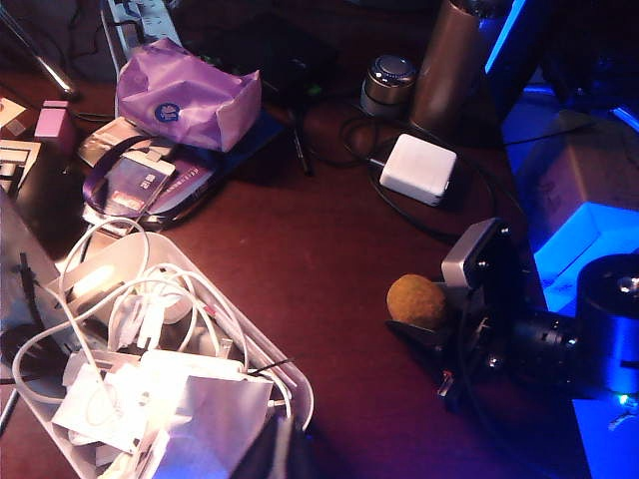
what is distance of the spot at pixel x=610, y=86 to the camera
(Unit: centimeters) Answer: 160 cm
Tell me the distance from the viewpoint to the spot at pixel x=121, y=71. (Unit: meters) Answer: 0.51 m
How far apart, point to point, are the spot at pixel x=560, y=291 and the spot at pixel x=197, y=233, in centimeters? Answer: 57 cm
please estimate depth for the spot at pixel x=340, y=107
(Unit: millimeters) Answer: 648 mm
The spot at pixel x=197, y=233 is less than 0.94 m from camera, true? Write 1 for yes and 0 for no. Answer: 1
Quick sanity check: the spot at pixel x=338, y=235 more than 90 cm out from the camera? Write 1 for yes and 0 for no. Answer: 0
